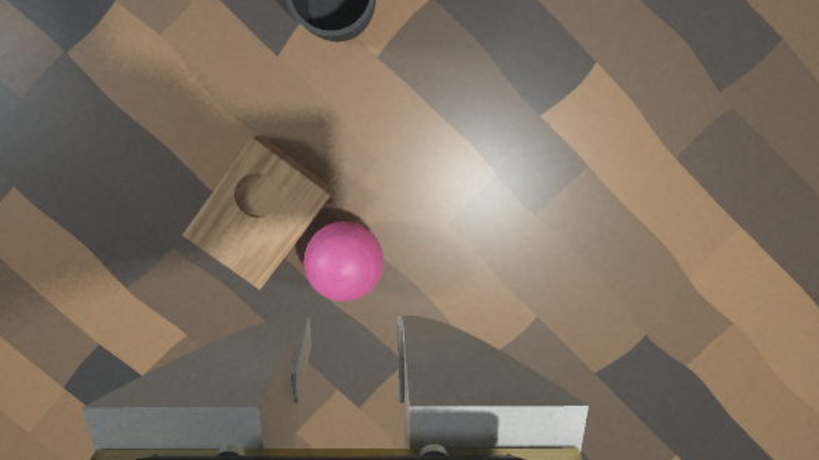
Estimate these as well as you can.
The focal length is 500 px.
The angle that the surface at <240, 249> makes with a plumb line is 90°.
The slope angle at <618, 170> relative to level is 0°.
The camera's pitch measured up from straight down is 15°.
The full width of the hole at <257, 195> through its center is 24mm.
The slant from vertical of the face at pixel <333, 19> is 90°.
